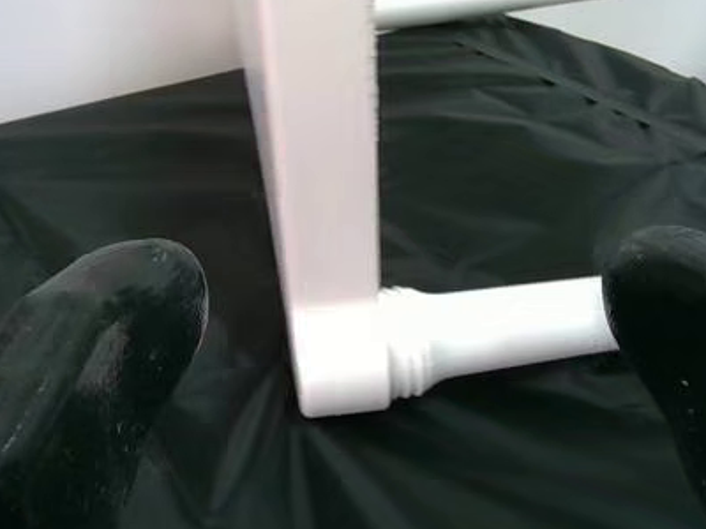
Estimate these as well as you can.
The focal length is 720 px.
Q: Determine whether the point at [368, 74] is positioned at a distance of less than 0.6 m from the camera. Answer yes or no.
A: yes
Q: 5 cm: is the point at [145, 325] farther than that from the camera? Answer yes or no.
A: yes
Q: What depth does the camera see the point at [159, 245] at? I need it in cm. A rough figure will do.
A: ~9 cm
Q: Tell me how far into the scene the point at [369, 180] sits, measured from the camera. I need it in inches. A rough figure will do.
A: ~11 in
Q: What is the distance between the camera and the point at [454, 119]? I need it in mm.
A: ~584 mm
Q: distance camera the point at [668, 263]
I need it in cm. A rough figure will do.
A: ~9 cm
